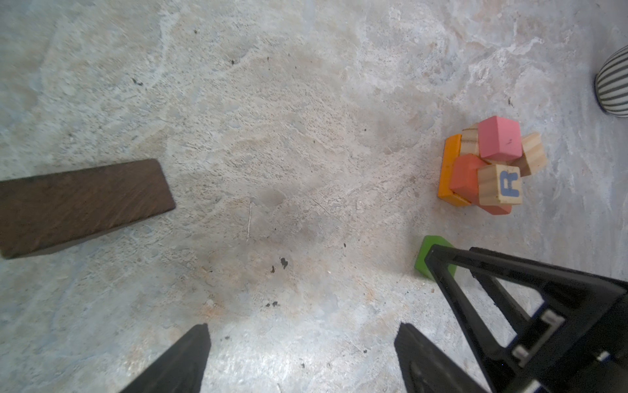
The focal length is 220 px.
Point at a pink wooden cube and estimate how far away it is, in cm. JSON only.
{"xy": [498, 130], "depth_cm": 17.9}
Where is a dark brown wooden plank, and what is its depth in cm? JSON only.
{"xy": [57, 209], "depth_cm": 9.8}
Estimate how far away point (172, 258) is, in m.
0.13
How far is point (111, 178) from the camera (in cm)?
11.3
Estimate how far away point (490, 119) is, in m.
0.18
